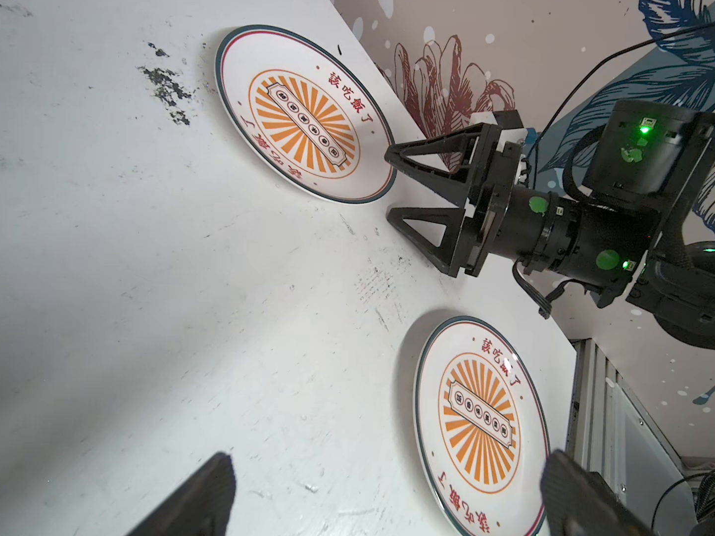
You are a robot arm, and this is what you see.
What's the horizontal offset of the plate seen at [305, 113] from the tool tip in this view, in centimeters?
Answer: 7.4 cm to the left
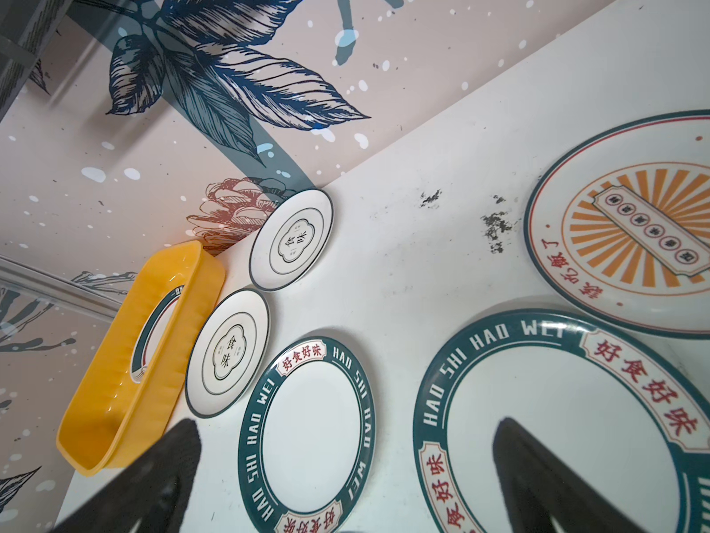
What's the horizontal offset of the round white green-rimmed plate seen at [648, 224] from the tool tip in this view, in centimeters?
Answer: 23.6 cm to the right
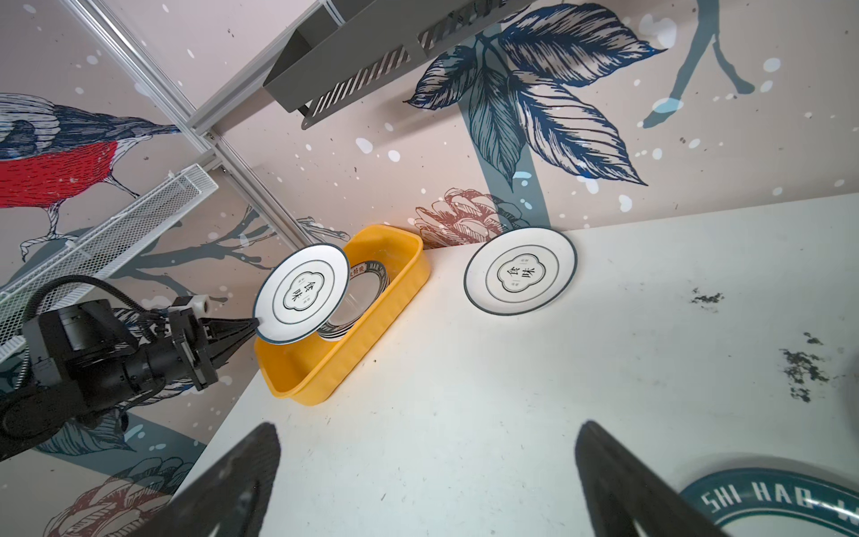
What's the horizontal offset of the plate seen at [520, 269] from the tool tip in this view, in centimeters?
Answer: 15.6 cm to the right
